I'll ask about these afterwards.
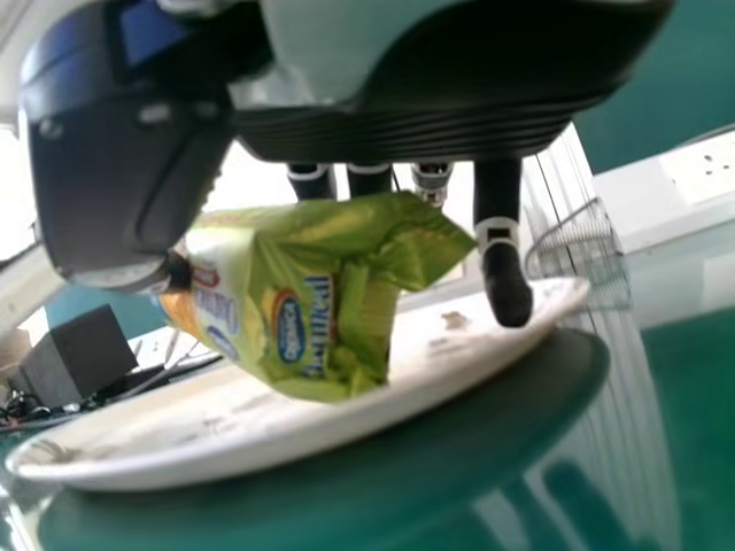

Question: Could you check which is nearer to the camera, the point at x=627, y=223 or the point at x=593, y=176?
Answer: The point at x=627, y=223.

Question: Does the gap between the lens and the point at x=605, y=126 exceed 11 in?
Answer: Yes.

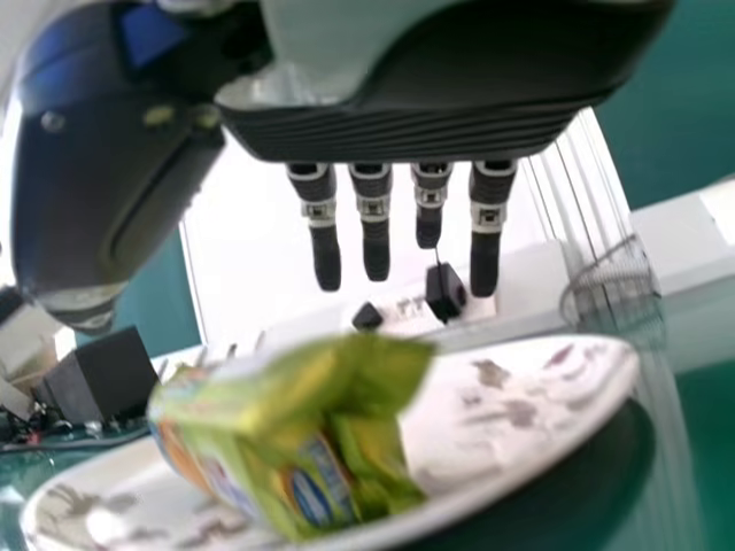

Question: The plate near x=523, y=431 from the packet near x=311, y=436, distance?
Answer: 3.4 in.

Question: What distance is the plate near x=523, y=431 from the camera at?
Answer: 5.6 in.

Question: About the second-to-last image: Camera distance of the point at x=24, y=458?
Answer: 5.0 in.

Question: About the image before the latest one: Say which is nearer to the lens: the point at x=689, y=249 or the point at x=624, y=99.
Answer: The point at x=689, y=249.

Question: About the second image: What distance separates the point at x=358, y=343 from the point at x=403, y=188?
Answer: 22.2 in.

